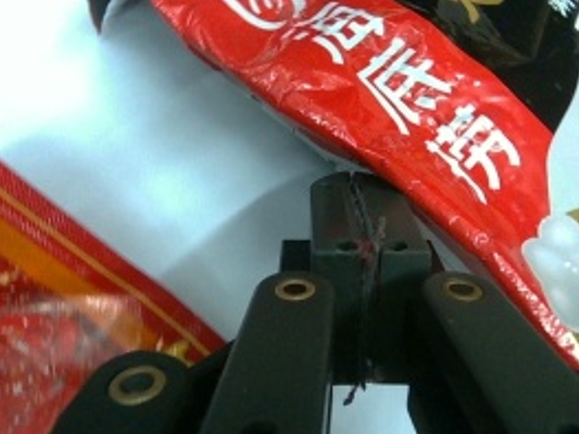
From the lens, pixel 168,73 is about 4.9 in away.
Looking through the camera, pixel 82,351 is about 3.7 in away.
From the lens, pixel 443,80 is about 4.0 in away.
Seen from the camera, pixel 227,294 lies further off than pixel 42,380 by about 0.8 in.
From the lens, pixel 91,221 is about 4.5 in away.
Pixel 20,135 lies at roughly 4.6 in from the camera.
Pixel 168,73 and pixel 443,80 are 2.8 in apart.
